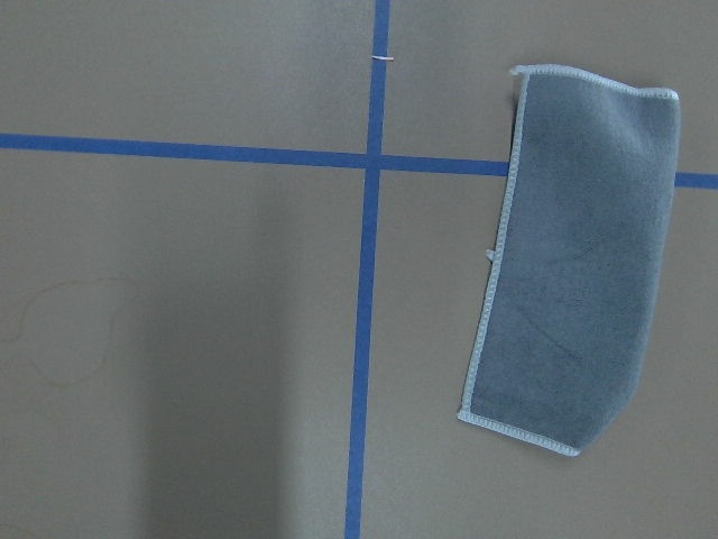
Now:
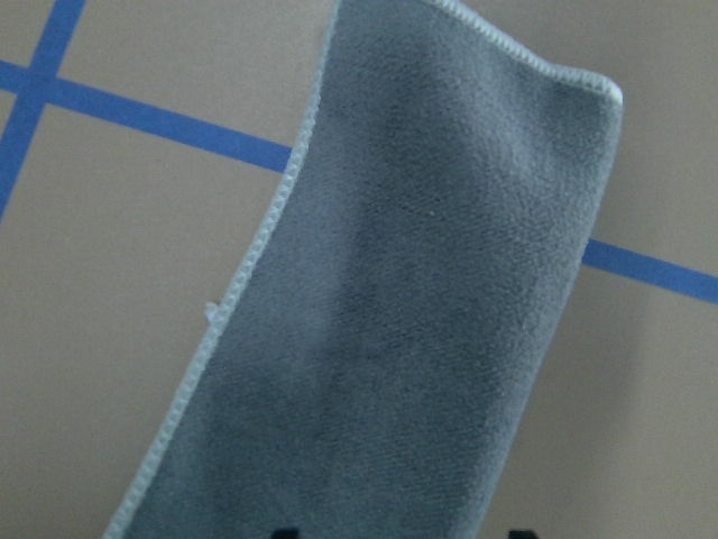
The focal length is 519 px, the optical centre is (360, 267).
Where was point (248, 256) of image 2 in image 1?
[502, 222]
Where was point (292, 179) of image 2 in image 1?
[514, 178]
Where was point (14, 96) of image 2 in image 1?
[364, 170]
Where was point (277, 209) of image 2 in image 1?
[510, 195]
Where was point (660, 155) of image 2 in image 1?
[700, 116]
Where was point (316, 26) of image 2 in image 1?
[502, 94]
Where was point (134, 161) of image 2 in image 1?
[432, 188]
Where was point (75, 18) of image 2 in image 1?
[382, 123]
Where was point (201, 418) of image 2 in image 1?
[500, 305]
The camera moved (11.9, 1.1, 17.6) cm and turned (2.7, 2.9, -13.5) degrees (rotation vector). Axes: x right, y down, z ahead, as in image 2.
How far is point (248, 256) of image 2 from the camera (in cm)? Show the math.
Match in image 1: (502, 222)
Lens distortion: small
Without the rotation = (502, 222) rotated by (-2.7, -2.9, 13.5) degrees = (478, 278)
Disparity in x = 478 − 248 = 230 px
Pixels from centre = 478 − 360 = 118 px
Depth = (focal length × move right − pixels from centre × move ahead) ÷ disparity = (519 × 11.9 − 118 × 17.6) ÷ 230 = (6176.1 − 2076.8) ÷ 230 = 4099.3 ÷ 230 = 17.8 cm
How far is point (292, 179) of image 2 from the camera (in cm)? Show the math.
Match in image 1: (514, 178)
Lens distortion: small
Without the rotation = (514, 178) rotated by (-2.7, -2.9, 13.5) degrees = (499, 238)
Disparity in x = 499 − 292 = 207 px
Pixels from centre = 499 − 360 = 139 px
Depth = (focal length × move right − pixels from centre × move ahead) ÷ disparity = (519 × 11.9 − 139 × 17.6) ÷ 207 = (6176.1 − 2446.4) ÷ 207 = 3729.7 ÷ 207 = 18.0 cm
